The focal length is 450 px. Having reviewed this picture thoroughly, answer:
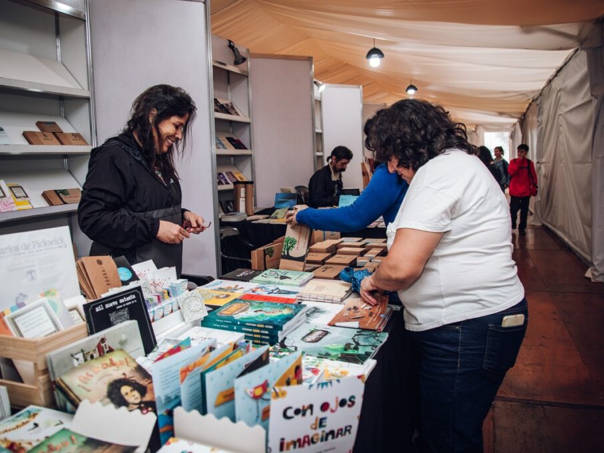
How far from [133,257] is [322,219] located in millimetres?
897

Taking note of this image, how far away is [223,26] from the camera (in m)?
5.73

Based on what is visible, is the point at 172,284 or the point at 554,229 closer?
the point at 172,284

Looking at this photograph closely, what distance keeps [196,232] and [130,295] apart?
3.31 feet

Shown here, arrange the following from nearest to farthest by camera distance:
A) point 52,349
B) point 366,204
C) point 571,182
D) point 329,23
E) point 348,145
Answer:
point 52,349 → point 366,204 → point 329,23 → point 571,182 → point 348,145

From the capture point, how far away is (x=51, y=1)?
2.82m

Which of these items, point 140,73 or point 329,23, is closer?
point 140,73

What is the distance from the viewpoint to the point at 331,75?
9.95 meters

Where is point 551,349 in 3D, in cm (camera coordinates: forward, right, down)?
(339, 187, 92)

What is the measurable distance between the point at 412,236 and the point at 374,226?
284 centimetres

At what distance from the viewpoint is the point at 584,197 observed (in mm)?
5748

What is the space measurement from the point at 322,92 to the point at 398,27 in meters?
2.90

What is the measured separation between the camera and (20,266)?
1158mm

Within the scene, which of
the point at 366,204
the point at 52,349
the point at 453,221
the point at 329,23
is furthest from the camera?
the point at 329,23

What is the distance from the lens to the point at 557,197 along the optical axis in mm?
7731

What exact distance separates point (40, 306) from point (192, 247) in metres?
2.30

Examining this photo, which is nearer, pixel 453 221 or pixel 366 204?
pixel 453 221

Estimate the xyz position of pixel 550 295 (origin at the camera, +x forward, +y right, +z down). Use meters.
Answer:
(4.68, 2.57, 0.71)

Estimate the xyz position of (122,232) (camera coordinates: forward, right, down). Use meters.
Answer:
(1.94, -0.78, 0.03)

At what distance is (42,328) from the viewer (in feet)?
3.64

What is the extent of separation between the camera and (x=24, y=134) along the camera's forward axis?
2.81 m

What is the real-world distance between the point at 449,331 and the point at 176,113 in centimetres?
144

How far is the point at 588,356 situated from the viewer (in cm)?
324
